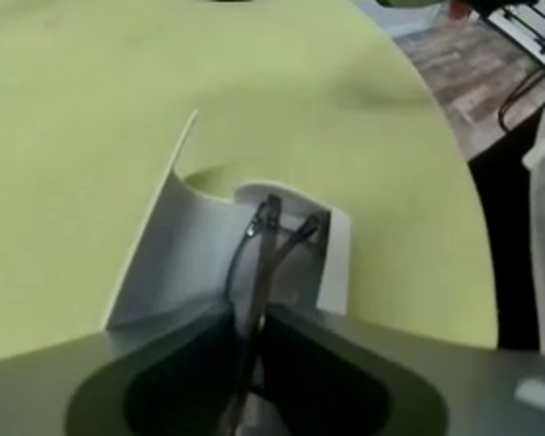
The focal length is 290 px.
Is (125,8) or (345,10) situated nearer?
(125,8)

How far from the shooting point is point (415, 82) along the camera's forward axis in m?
0.24

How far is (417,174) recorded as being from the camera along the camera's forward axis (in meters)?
0.19

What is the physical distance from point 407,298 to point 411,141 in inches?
4.56

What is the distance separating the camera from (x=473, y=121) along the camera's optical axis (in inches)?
48.30

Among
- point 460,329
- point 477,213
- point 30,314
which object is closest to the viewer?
point 30,314

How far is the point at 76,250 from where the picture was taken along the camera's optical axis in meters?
0.13

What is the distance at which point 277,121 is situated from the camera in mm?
191

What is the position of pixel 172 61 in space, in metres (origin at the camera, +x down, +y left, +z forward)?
(-0.123, 0.079, 0.201)

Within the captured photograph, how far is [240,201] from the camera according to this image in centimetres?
15.5

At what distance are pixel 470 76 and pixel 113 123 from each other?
6.220 ft

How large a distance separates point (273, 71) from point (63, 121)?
16.3 cm

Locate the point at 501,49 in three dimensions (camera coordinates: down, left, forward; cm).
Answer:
(-115.5, -176.1, 169.4)

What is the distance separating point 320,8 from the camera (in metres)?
0.28

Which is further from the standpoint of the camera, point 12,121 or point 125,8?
point 125,8

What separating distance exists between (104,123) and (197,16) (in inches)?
6.16

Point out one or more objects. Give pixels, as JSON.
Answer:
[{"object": "thin black-framed glasses", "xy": [265, 238]}, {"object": "white hinged glasses case", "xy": [170, 246]}]

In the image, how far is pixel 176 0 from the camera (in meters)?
0.24
